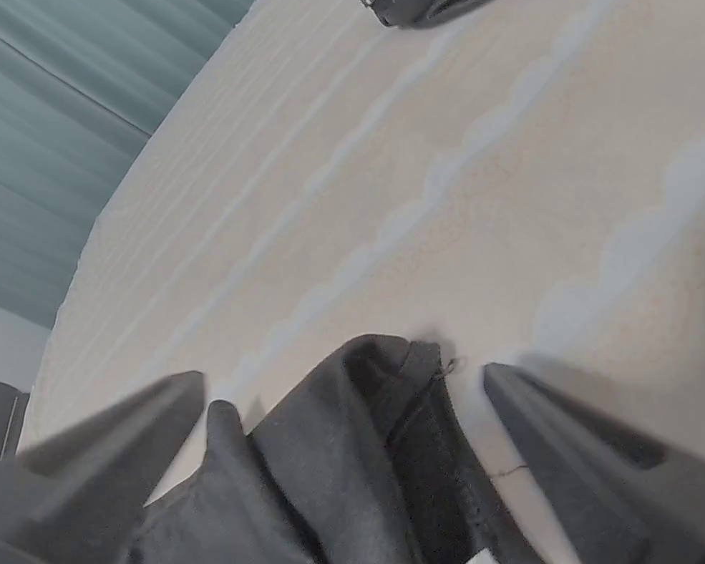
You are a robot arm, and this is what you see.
Operator: Please determine whether the spot at <200, 167> is closer to the camera than the spot at <26, 228>.
Robot: yep
Operator: depth from camera for the spot at <411, 107>
Report lengths in inches.
Robot: 7.2 inches from the camera.
Operator: Is it the case that the spot at <212, 117> is closer to the camera than the spot at <573, 196>?
Robot: nope
